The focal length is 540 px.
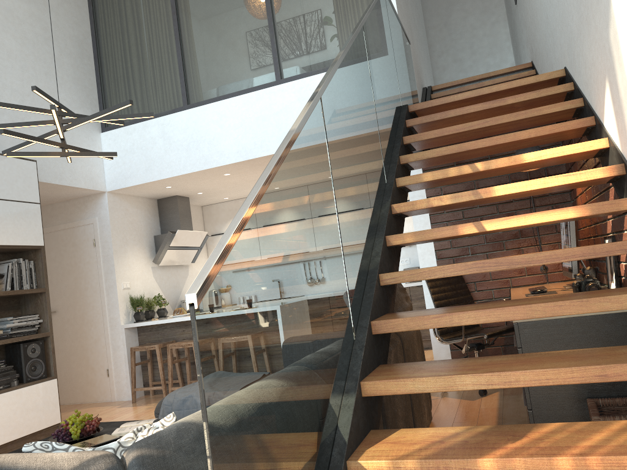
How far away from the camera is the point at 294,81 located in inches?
219

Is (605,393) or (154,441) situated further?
(605,393)

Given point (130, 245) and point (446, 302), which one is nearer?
point (446, 302)

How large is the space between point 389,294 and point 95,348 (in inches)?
193

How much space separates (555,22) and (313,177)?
294 centimetres

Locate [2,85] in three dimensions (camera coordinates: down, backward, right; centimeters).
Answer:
(-143, -517, -297)

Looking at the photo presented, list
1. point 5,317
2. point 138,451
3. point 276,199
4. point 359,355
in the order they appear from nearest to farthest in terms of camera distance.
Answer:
point 138,451 < point 276,199 < point 359,355 < point 5,317

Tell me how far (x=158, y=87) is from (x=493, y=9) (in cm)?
577

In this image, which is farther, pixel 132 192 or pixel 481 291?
pixel 132 192

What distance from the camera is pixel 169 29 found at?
6.15m

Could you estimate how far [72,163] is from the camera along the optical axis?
5.87m

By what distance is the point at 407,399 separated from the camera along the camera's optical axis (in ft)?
9.95

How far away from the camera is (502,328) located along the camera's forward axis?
14.0 feet

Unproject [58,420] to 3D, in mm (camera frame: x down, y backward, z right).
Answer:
(1626, -4752, -2232)

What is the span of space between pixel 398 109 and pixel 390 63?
33 centimetres

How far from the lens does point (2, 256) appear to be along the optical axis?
4869 millimetres

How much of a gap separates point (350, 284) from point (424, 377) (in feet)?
1.53

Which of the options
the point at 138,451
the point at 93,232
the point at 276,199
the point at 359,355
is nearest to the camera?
the point at 138,451

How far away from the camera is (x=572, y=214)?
2321mm

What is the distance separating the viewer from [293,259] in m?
1.57

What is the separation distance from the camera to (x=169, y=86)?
6.12 metres

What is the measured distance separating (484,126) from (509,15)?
5.82m

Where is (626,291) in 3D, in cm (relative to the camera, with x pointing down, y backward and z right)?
(20, -189, 109)
